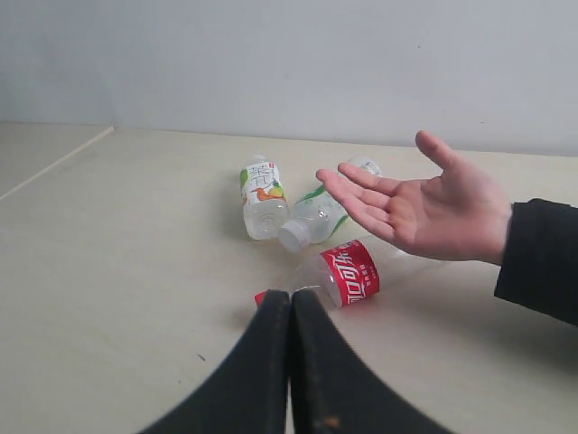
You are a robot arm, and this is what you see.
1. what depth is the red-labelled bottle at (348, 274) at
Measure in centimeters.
46.7 centimeters or so.
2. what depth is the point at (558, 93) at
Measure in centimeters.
61.0 centimeters or so.
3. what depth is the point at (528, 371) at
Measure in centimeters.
40.0 centimeters or so.
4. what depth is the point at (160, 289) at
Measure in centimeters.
58.6 centimeters or so.
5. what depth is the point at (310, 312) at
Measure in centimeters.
10.2 centimeters or so.
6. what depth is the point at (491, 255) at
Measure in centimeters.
35.0 centimeters or so.
